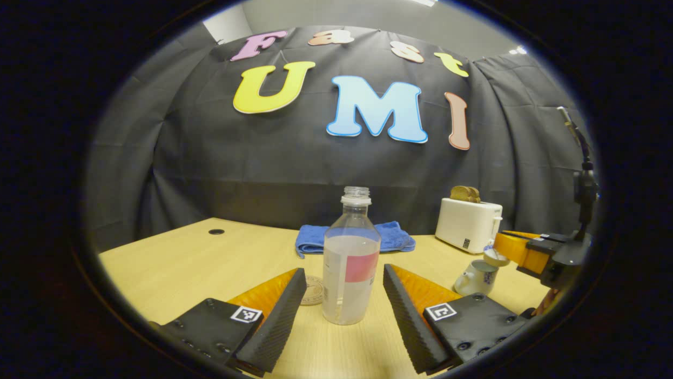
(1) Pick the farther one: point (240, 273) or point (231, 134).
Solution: point (231, 134)
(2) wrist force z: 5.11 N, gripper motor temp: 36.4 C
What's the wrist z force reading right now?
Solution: 5.11 N
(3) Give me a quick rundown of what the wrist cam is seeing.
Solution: A light wood table with a clear plastic bottle standing between two dark gripper fingers. Behind it are a folded blue cloth and a white toaster with bread in it, plus a small container and another orange-and-black device at the right. A black curtain hangs at the back with colourful letters spelling "Fast UMI".
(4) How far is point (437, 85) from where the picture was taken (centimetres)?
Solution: 59.0 centimetres
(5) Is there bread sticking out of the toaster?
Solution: Yes, at the top.
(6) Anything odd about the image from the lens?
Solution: Yes, it's a strong fisheye view with black, vignetted edges.
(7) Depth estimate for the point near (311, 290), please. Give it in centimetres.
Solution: 25.8 centimetres
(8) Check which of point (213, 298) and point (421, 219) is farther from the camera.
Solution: point (421, 219)
